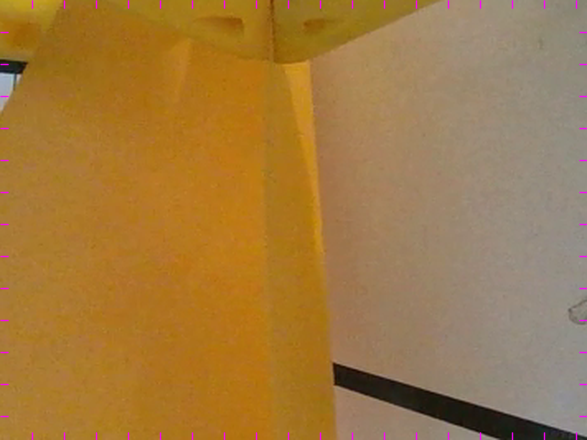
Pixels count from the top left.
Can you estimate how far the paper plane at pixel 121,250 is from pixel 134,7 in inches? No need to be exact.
2 inches
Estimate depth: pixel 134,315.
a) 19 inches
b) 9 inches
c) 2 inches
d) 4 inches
d) 4 inches
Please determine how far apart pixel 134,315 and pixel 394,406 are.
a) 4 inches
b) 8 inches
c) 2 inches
c) 2 inches
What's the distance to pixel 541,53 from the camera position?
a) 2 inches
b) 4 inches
b) 4 inches
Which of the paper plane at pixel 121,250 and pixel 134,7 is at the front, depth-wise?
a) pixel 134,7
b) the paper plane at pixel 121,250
a) pixel 134,7
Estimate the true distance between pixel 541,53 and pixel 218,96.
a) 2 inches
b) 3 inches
a) 2 inches
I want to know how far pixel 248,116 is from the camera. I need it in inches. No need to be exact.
5 inches
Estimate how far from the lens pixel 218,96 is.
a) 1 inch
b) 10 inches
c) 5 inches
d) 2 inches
c) 5 inches
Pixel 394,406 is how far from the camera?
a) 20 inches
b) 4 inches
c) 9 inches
b) 4 inches
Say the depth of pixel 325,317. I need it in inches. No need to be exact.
5 inches
